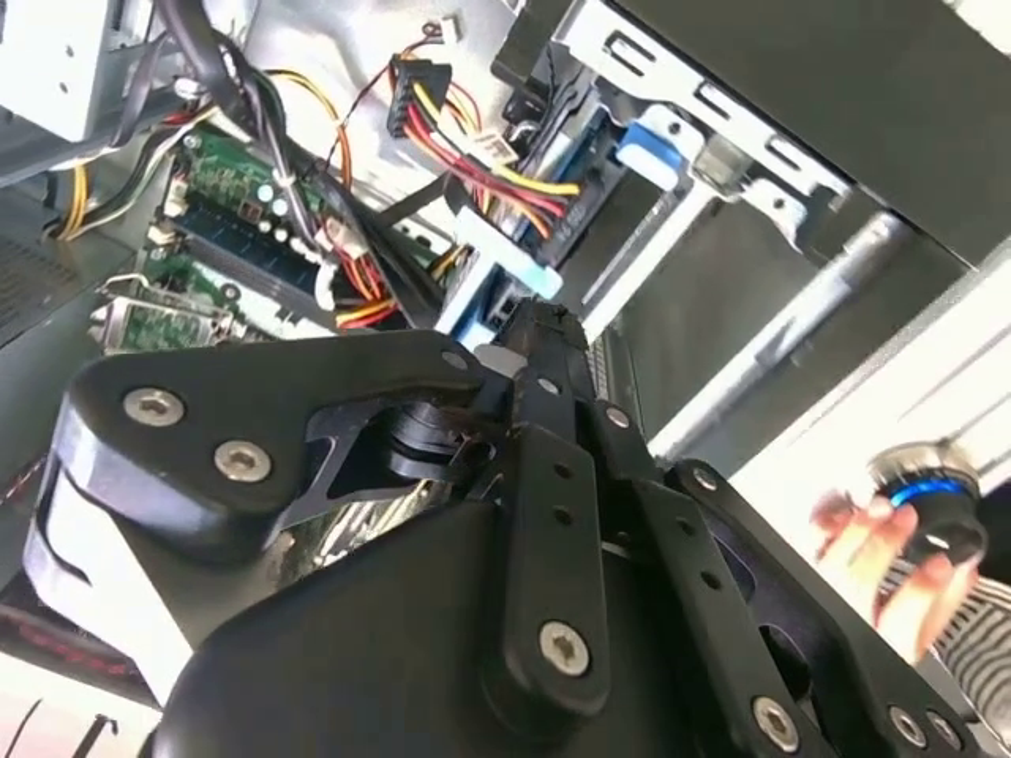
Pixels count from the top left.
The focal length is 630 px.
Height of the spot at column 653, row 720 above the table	29.4 cm
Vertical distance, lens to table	33.1 cm
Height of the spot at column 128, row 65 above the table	8.1 cm
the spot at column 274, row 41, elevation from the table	0.0 cm
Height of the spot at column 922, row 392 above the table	0.0 cm
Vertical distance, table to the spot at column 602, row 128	14.7 cm
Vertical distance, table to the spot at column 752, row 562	25.8 cm
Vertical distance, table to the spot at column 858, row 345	17.6 cm
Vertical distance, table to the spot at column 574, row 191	16.0 cm
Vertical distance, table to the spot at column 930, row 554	5.8 cm
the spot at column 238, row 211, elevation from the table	1.7 cm
